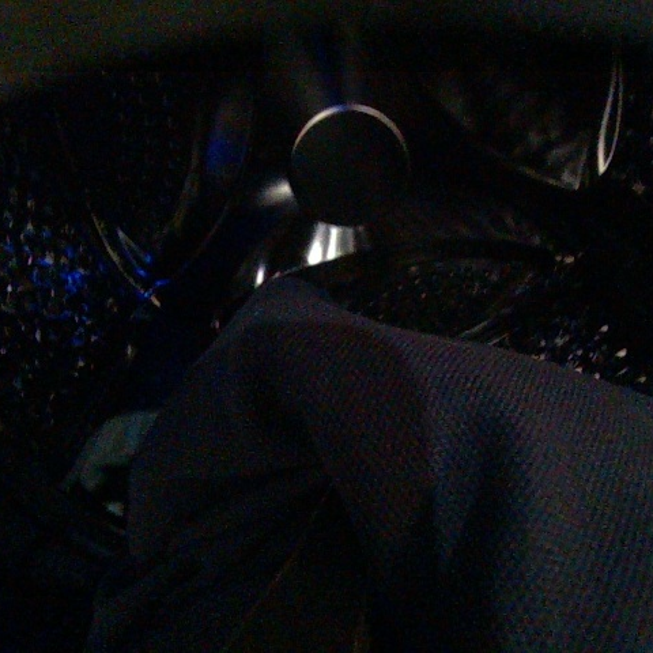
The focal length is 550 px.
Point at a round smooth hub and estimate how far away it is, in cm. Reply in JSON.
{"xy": [347, 163], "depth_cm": 48.8}
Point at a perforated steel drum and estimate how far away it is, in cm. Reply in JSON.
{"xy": [25, 260], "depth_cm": 36.9}
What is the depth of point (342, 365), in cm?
8.1
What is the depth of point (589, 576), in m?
0.062
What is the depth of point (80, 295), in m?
0.422
